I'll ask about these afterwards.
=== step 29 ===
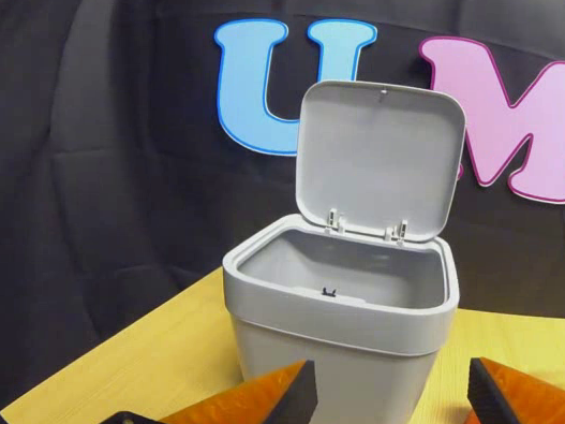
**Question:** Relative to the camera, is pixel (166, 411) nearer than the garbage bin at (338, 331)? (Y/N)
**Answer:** N

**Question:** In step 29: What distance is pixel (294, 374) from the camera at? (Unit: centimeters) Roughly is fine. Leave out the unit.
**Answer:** 13

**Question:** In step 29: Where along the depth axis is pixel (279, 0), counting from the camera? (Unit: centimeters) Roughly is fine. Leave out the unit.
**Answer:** 59

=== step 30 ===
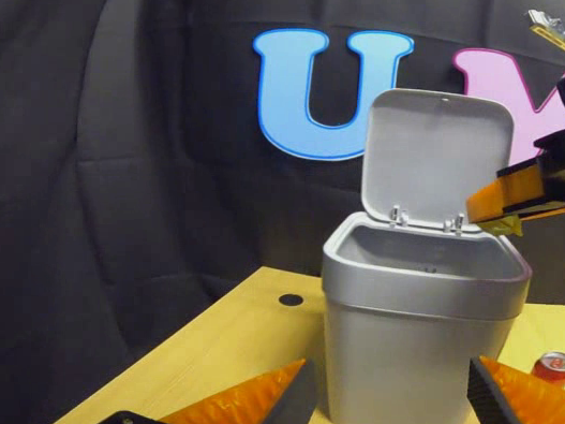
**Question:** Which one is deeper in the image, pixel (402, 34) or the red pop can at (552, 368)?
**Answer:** pixel (402, 34)

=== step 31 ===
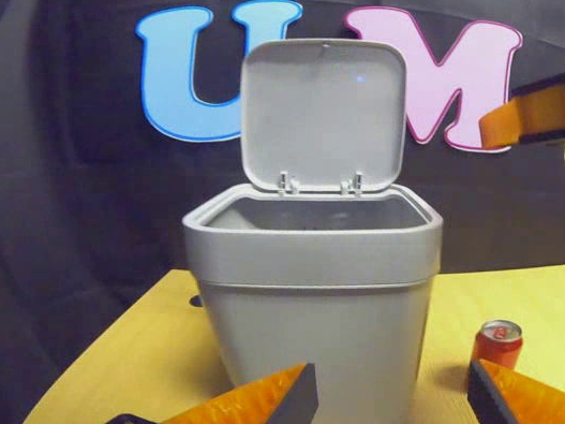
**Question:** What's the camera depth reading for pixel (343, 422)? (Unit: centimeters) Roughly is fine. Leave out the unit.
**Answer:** 31

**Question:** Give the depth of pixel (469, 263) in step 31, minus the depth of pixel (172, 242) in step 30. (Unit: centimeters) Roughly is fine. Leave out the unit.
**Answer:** -27

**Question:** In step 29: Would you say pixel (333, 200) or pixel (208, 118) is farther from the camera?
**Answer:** pixel (208, 118)

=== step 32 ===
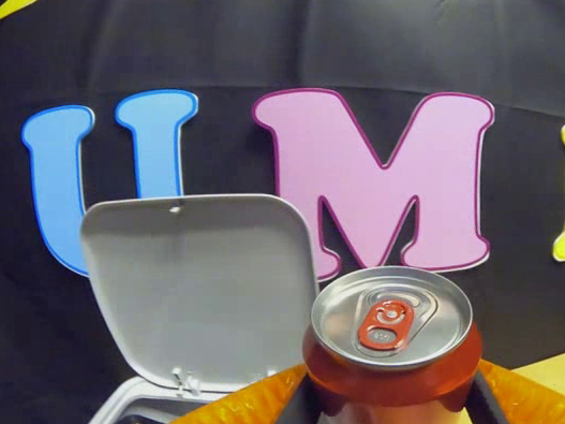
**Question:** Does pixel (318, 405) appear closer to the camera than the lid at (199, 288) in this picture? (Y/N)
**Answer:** Y

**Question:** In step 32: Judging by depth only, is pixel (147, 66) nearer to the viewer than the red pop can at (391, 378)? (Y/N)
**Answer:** N

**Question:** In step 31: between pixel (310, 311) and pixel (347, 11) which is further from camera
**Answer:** pixel (347, 11)

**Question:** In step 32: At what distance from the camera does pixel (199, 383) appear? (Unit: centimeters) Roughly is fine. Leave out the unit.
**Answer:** 28

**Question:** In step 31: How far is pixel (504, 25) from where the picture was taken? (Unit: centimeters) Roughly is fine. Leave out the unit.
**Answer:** 48

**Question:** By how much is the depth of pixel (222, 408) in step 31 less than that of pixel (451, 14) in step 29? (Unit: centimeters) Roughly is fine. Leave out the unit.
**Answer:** 37

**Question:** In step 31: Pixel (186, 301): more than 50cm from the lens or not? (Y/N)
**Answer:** Y

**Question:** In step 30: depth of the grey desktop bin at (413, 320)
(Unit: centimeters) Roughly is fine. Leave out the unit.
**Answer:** 28

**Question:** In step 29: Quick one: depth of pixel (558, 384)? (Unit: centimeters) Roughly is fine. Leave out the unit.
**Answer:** 38

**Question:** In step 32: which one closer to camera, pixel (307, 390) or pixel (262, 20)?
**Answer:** pixel (307, 390)

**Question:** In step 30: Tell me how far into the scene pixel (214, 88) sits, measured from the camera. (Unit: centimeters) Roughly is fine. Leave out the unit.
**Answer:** 76

